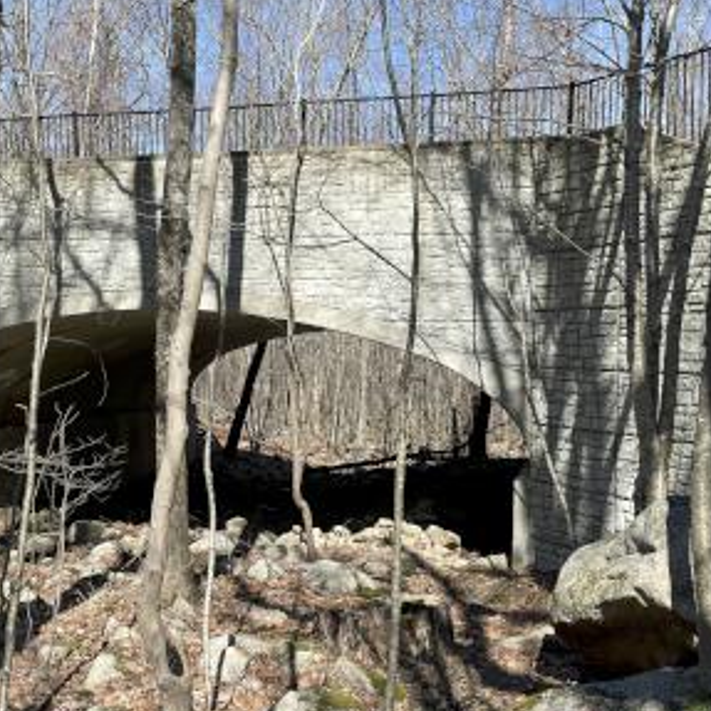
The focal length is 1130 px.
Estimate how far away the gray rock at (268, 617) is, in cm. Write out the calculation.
Edges: (246, 615), (290, 623)
Physical size ≈ 33.2 cm
Apparent size = sqrt((290 - 246)^2 + (623 - 615)^2) = 45 px
Distance from the camera = focal length * physical size / apparent size = 1130 * 33.2 / 45 = 833.7 cm
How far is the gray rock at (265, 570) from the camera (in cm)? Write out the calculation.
Edges: (246, 571), (283, 571)
Physical size ≈ 33.0 cm
Apparent size = 283 - 246 = 37 px
Distance from the camera = focal length * physical size / apparent size = 1130 * 33.0 / 37 = 1007.8 cm
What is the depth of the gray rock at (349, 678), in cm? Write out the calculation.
Edges: (331, 664), (376, 692)
Physical size ≈ 33.1 cm
Apparent size = sqrt((376 - 331)^2 + (692 - 664)^2) = 53 px
Distance from the camera = focal length * physical size / apparent size = 1130 * 33.1 / 53 = 705.7 cm
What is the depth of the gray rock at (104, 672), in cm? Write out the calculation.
Edges: (85, 690), (117, 658)
Physical size ≈ 29.2 cm
Apparent size = sqrt((117 - 85)^2 + (690 - 658)^2) = 45 px
Distance from the camera = focal length * physical size / apparent size = 1130 * 29.2 / 45 = 733.2 cm
